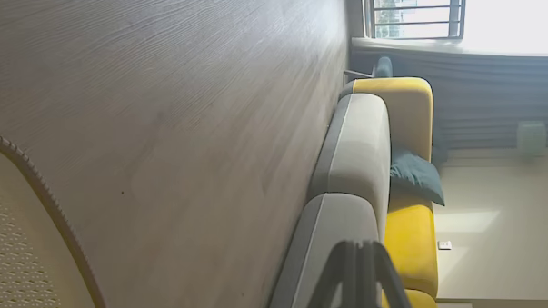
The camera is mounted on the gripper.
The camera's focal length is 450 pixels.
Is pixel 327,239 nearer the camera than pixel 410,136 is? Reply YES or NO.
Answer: YES
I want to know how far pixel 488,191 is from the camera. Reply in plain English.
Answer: It's roughly 3.22 m from the lens.
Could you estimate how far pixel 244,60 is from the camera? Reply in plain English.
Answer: Looks like 1.43 m.
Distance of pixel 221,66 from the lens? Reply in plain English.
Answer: Maybe 1.26 m.
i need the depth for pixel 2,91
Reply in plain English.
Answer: About 0.63 m from the camera.
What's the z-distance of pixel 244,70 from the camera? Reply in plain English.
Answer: That's 1.43 m.
